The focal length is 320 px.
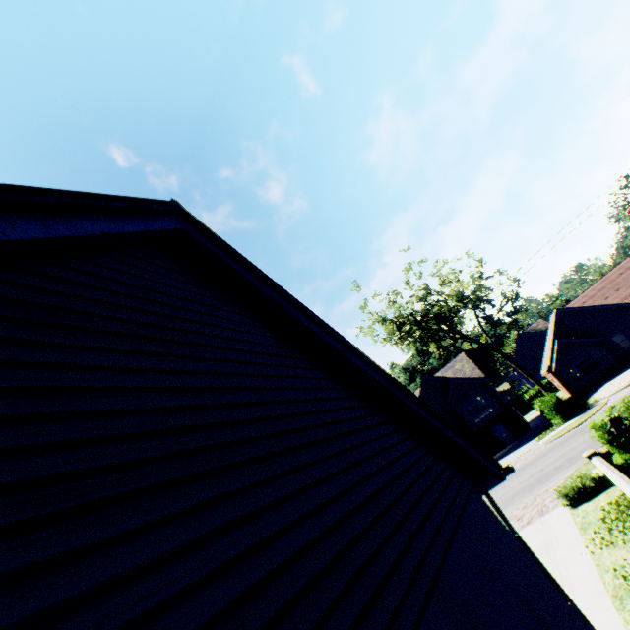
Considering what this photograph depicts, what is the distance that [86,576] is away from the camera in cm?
122

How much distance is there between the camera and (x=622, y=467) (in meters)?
11.7

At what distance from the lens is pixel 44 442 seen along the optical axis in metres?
1.44

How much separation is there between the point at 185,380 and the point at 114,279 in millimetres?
1093

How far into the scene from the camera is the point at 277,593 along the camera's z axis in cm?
170

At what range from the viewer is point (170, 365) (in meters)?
2.37

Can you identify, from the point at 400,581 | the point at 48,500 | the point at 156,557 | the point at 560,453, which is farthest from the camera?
the point at 560,453

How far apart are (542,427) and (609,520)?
25238 millimetres

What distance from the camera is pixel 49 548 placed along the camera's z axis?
1201 millimetres

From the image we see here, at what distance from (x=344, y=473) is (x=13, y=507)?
2.37 m

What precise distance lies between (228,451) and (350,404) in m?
2.37

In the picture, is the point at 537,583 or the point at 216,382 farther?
the point at 537,583

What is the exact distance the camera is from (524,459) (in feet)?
78.0

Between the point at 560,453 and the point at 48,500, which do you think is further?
the point at 560,453

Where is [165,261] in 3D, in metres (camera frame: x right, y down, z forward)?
(-1.65, -0.59, 3.48)

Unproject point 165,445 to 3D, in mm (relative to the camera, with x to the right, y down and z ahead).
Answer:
(-881, 771, 1861)

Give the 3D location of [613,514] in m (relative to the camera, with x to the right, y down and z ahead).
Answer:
(8.98, 5.99, 9.47)

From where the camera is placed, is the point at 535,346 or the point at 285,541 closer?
the point at 285,541

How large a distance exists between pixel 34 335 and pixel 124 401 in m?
0.61

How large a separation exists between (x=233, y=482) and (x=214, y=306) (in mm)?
1997

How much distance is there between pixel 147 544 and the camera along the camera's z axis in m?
1.43

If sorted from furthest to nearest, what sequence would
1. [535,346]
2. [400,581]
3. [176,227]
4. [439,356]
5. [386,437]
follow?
[439,356] > [535,346] > [386,437] > [176,227] > [400,581]

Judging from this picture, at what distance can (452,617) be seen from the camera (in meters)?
2.56
